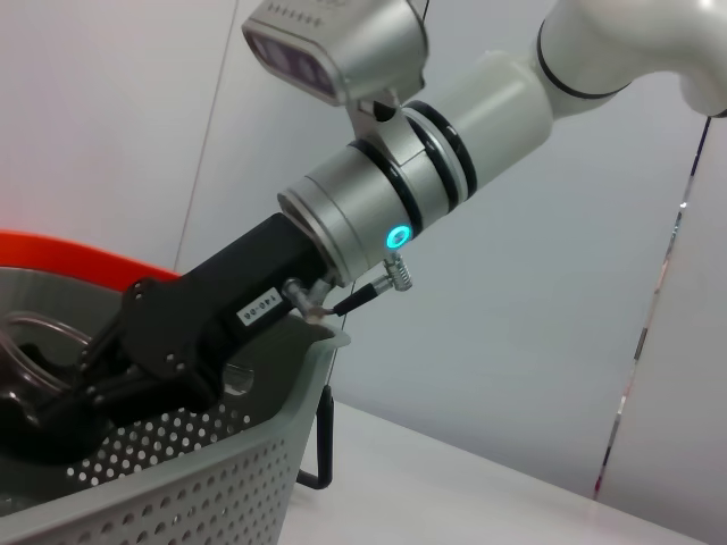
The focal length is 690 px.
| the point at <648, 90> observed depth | 86.6 cm |
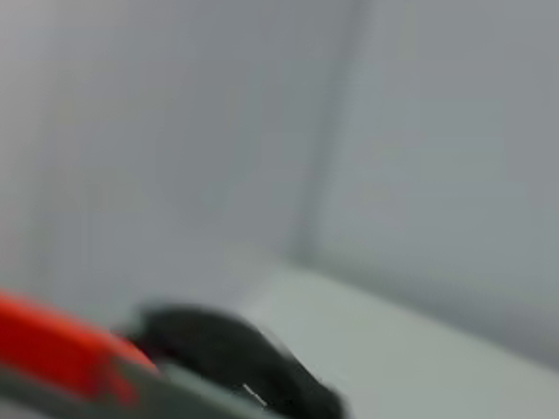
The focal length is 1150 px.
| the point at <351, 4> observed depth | 90.4 cm |
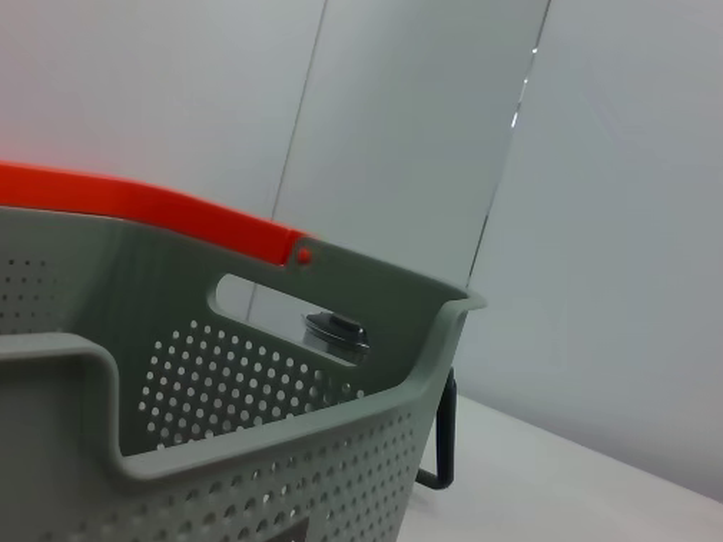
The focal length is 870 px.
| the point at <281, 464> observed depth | 29.2 cm |
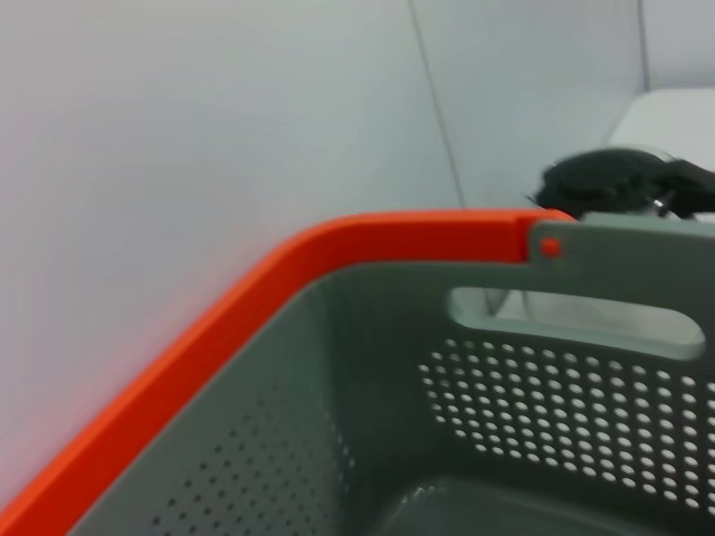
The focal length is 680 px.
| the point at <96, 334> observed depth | 27.7 cm |
